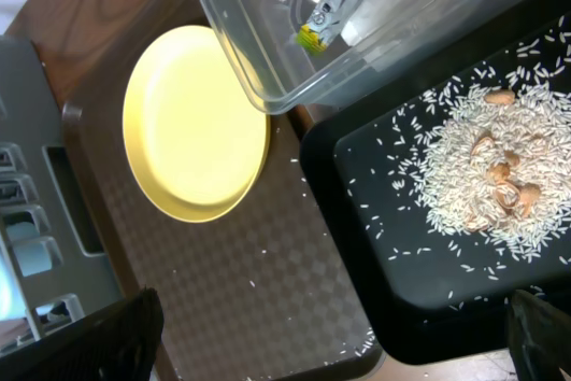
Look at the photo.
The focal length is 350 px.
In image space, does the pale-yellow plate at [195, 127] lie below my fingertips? No.
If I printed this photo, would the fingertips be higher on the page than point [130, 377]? Yes.
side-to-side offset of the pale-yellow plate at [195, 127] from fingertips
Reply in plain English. I need to move sideways to line up with the pale-yellow plate, and the move is 13.7 centimeters left.
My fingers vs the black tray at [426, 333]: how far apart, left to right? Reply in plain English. The lateral shift required before the jaws line up with the black tray is 7.5 centimeters right.
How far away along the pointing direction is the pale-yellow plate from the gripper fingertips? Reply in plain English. The approach depth from the fingertips to the pale-yellow plate is about 27.4 centimeters.
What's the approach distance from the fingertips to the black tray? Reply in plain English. The along-axis distance from the fingertips to the black tray works out to 12.9 centimeters.
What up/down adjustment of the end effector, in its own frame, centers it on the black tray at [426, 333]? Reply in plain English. For the arm to point straight at the black tray at [426, 333], its up/down shift in gripper coordinates is 14.0 centimeters down.
